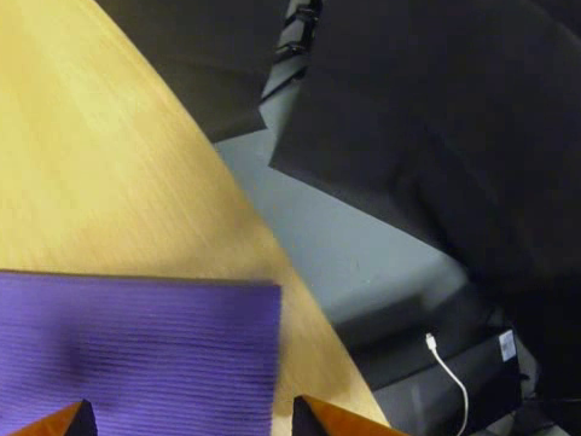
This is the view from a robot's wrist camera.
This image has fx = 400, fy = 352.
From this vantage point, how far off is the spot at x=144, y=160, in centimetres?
Roughly 17.3 cm.
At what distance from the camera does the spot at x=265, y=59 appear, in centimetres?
Roughly 72.9 cm.
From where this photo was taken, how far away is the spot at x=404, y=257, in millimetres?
Roughly 1040 mm.
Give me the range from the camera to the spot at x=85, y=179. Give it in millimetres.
Roughly 167 mm.
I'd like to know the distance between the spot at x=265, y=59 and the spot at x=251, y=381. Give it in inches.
Roughly 28.7 in.
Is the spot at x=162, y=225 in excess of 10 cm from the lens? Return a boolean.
True
